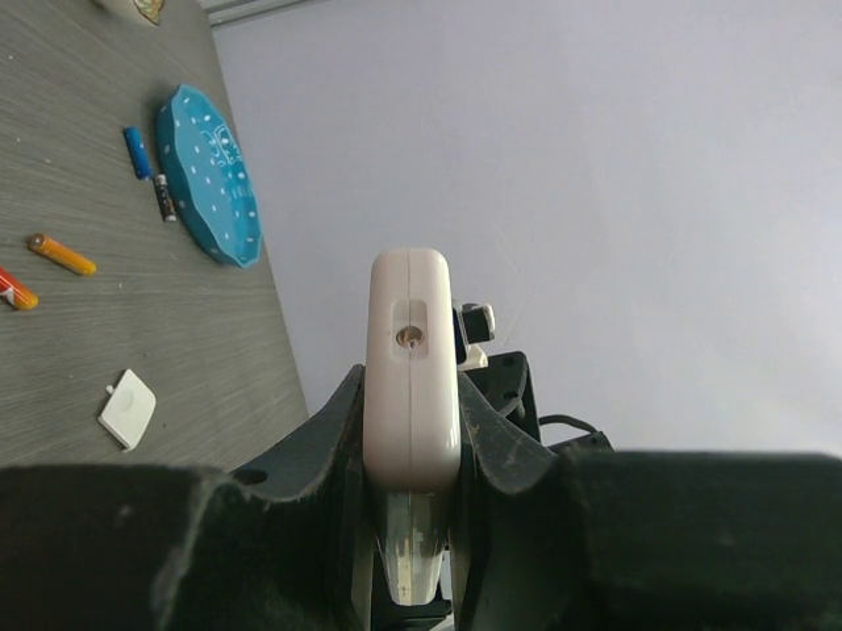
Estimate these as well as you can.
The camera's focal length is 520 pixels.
**Question:** What's the remote control's width? Give it in cm. Reply in plain English.
**Answer:** The remote control is approximately 1.5 cm in width.

**Question:** Camera-wise, the batteries or the remote control, which is closer? Reply in plain English.
**Answer:** In this photo, of the batteries and the remote control, the one closer to the camera is the remote control.

**Question:** At what distance from the camera does the small white cover appear? Give it in cm. Reply in plain English.
**Answer:** The small white cover sits 33.8 cm from the camera.

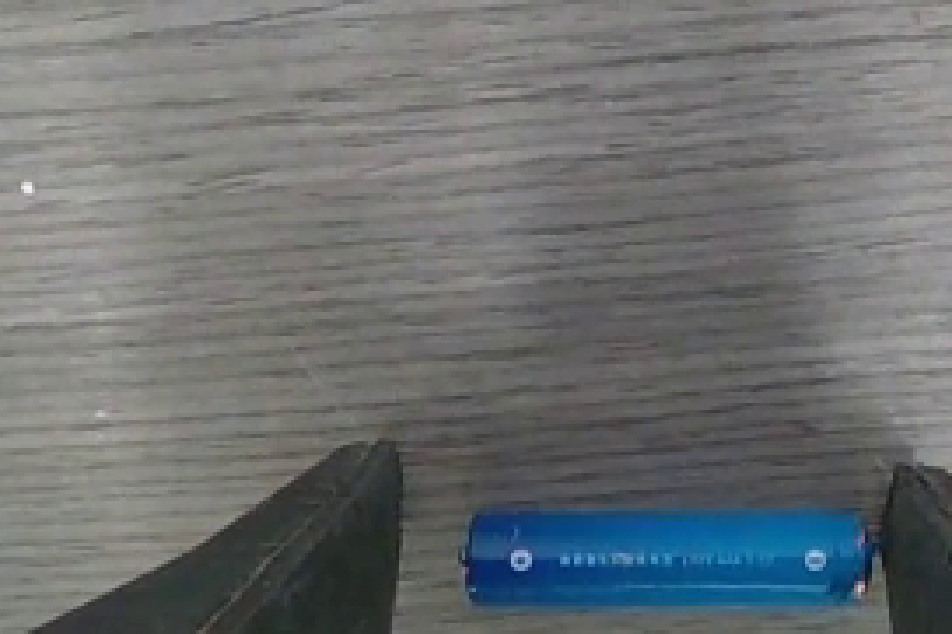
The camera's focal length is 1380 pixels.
**Question:** At what distance from the camera does the blue battery appear? Give it in cm. Reply in plain English.
**Answer:** The blue battery sits 14.3 cm from the camera.

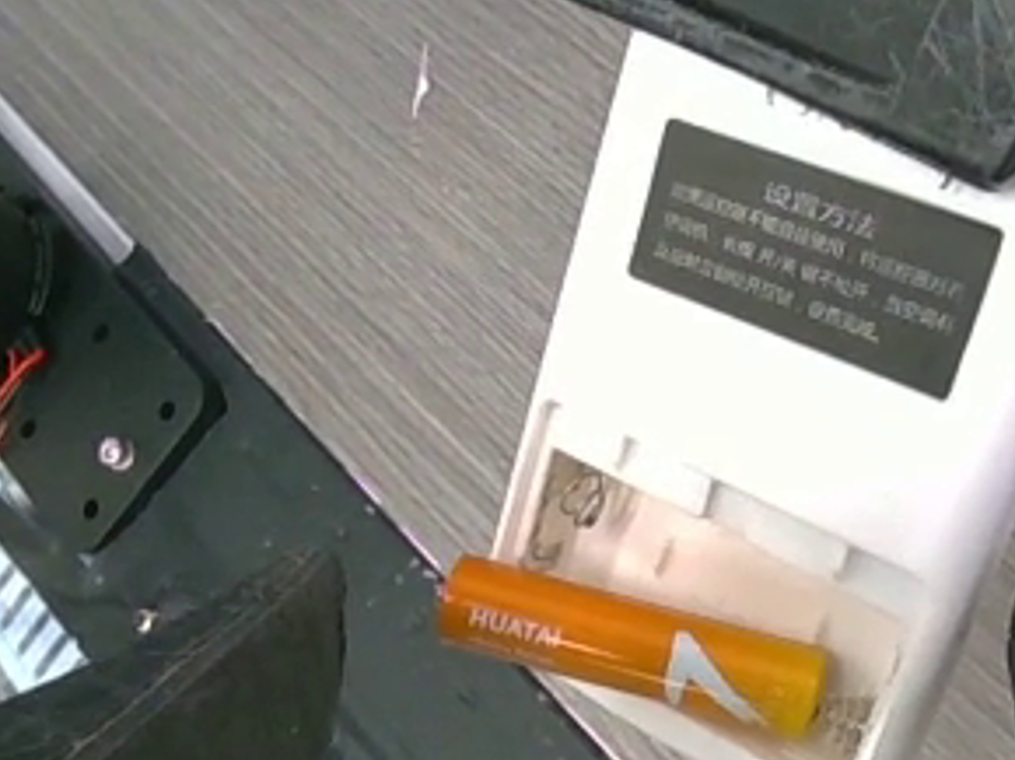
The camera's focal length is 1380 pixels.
**Question:** At what distance from the camera does the remote control appear? Give it in cm. Reply in plain English.
**Answer:** The remote control sits 13.4 cm from the camera.

